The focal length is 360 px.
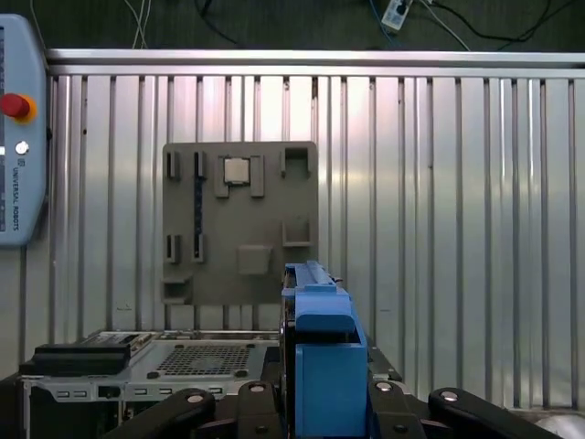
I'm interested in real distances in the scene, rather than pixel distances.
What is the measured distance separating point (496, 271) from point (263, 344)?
0.33m

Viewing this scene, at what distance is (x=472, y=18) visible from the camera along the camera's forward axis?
4.505 ft

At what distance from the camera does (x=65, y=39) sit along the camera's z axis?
4.446ft

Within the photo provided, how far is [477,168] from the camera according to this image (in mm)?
501

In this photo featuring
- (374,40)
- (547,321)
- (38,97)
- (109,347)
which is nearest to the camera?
(109,347)

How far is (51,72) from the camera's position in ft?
1.64

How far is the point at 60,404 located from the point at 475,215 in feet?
1.82

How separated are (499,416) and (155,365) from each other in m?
0.33

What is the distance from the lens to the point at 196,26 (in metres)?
1.35

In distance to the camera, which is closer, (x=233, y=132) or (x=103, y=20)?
(x=233, y=132)

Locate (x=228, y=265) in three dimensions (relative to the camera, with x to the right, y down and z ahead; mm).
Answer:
(-83, 56, 486)

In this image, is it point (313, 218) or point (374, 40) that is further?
point (374, 40)

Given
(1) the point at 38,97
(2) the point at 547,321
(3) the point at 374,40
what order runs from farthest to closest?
(3) the point at 374,40
(2) the point at 547,321
(1) the point at 38,97

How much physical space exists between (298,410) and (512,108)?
0.55 m

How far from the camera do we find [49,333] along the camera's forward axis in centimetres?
49.1

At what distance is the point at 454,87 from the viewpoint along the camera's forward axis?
50.3 cm

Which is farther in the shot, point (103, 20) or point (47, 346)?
point (103, 20)

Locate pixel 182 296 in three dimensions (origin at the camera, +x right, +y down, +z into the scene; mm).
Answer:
(-138, 93, 463)

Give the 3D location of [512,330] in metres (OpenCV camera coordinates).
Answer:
(0.306, 0.148, 0.495)

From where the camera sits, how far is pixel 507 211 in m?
0.50

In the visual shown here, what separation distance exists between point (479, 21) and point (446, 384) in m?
1.42

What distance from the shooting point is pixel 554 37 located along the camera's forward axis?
4.522 ft

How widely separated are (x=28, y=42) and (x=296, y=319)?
55.0cm
